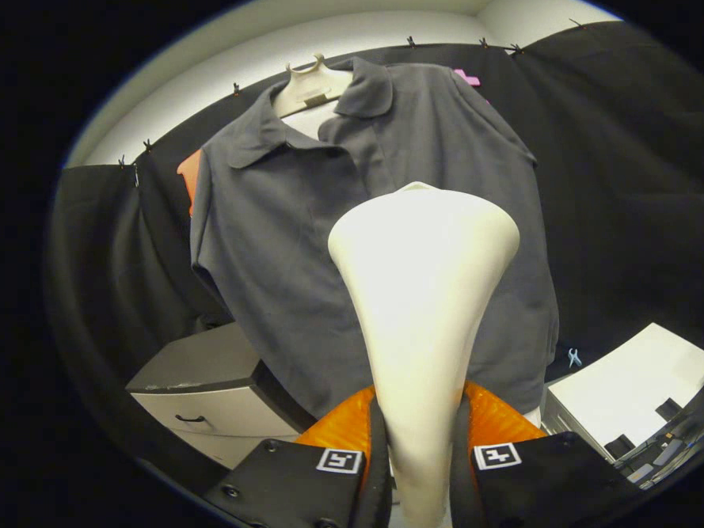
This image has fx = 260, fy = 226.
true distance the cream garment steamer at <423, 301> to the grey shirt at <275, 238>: 24.3 centimeters.
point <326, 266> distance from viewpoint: 30.1 centimeters.
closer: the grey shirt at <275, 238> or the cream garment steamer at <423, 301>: The cream garment steamer.
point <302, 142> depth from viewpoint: 26.8 centimeters.
